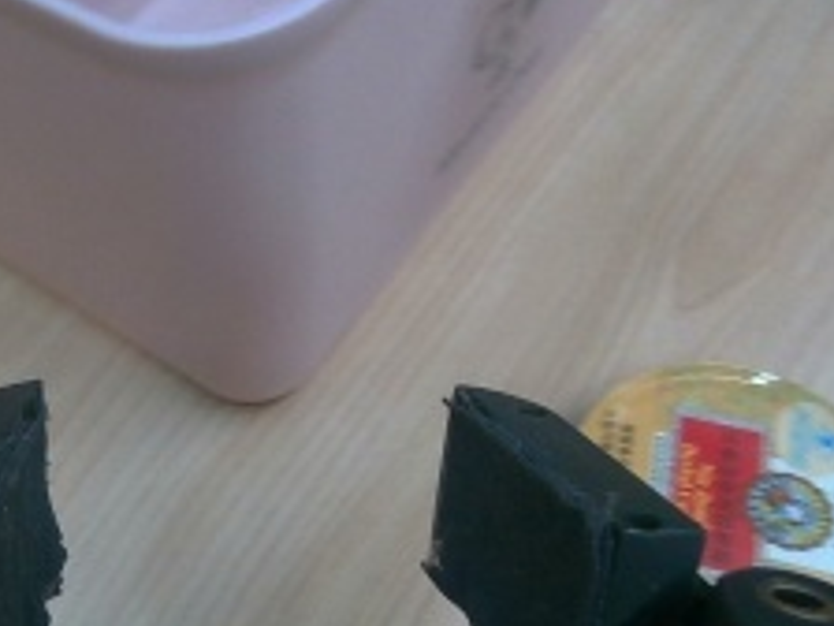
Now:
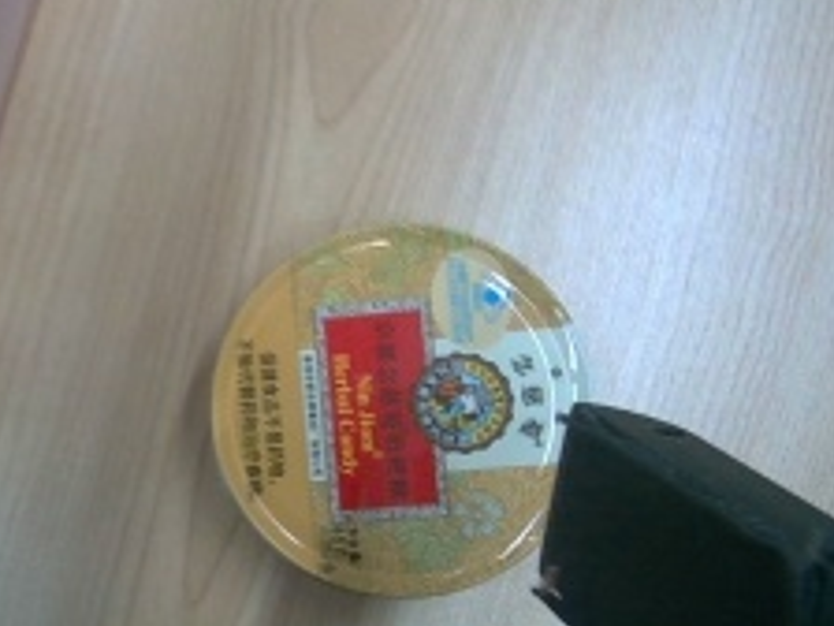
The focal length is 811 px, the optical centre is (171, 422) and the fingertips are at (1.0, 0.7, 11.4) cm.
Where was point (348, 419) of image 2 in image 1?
[686, 491]
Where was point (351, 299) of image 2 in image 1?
[706, 409]
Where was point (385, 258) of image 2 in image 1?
[739, 390]
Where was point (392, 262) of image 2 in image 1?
[745, 394]
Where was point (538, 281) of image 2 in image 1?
out of view
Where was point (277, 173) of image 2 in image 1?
[636, 328]
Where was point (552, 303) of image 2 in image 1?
out of view
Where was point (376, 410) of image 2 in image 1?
[713, 493]
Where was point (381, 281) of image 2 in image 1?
[734, 404]
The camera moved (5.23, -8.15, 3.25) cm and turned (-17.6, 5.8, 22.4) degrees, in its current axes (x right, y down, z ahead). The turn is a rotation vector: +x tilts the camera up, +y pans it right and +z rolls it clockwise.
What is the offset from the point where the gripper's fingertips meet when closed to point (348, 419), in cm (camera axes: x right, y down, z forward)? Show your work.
Match in image 1: (686, 491)
Lens distortion: small
Corrected for the turn = (686, 491) rotated by (17.6, -5.8, -22.4) degrees = (544, 59)
Shift in y = 59 - 419 = -360 px
Pixels from centre = 59 - 422 = -363 px
Depth = (focal length * move down - pixels from centre * move ahead) / shift = (811 * (-8.15) - (-363) * 3.25) / (-360) = (-6609.65 - (-1179.75)) / (-360) = -5429.9 / (-360) = 15.1 cm
Right of the camera = (x - centre x) * depth / focal length = (348 - 171) * 15.1 / 811 = 3.3 cm
Down from the camera = (y - centre y) * depth / focal length = (419 - 422) * 15.1 / 811 = -0.1 cm
Offset = (right, down, depth) - fingertips = (3.3, -0.1, 15.1) - (1.0, 0.7, 11.4) = (2.3, -0.8, 3.7) cm
Would the fingertips close on that exact spot? no
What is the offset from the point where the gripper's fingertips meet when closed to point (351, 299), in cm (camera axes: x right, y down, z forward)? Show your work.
Match in image 1: (706, 409)
Lens distortion: small
Corrected for the turn = (706, 409) rotated by (17.6, -5.8, -22.4) degrees = (544, -35)
Shift in y = -35 - 299 = -334 px
Pixels from centre = -35 - 422 = -457 px
Depth = (focal length * move down - pixels from centre * move ahead) / shift = (811 * (-8.15) - (-457) * 3.25) / (-334) = (-6609.65 - (-1485.25)) / (-334) = -5124.4 / (-334) = 15.3 cm
Right of the camera = (x - centre x) * depth / focal length = (351 - 171) * 15.3 / 811 = 3.4 cm
Down from the camera = (y - centre y) * depth / focal length = (299 - 422) * 15.3 / 811 = -2.3 cm
Offset = (right, down, depth) - fingertips = (3.4, -2.3, 15.3) - (1.0, 0.7, 11.4) = (2.4, -3.0, 3.9) cm
Would the fingertips close on that exact spot? no
